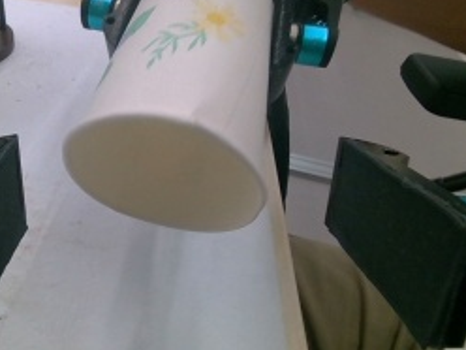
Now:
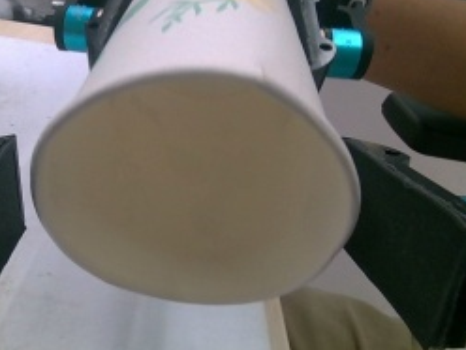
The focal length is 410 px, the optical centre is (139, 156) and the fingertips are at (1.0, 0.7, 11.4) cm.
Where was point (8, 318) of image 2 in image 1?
[46, 260]
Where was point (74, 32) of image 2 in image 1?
[96, 15]
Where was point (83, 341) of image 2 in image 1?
[110, 278]
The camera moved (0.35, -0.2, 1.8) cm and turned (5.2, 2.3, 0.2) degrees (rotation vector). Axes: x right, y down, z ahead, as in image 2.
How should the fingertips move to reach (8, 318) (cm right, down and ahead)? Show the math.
Same point in image 1: (46, 260)
Lens distortion: small
With the camera's turn undone = (46, 260) rotated by (-5.2, -2.3, -0.2) degrees = (26, 302)
Shift in x = 26 - 8 = 18 px
Pixels from centre = 26 - 139 = -113 px
Depth = (focal length · move right - pixels from centre · move ahead) / shift = (410 · 0.35 - (-113) · 1.8) / 18 = (143.5 - (-203.4)) / 18 = 346.9 / 18 = 19.3 cm
Right of the camera = (x - centre x) · depth / focal length = (8 - 139) · 19.3 / 410 = -6.2 cm
Down from the camera = (y - centre y) · depth / focal length = (318 - 156) · 19.3 / 410 = 7.6 cm
Offset = (right, down, depth) - fingertips = (-6.2, 7.6, 19.3) - (1.0, 0.7, 11.4) = (-7.2, 6.9, 7.9) cm
Is that point where the fingertips would close? no
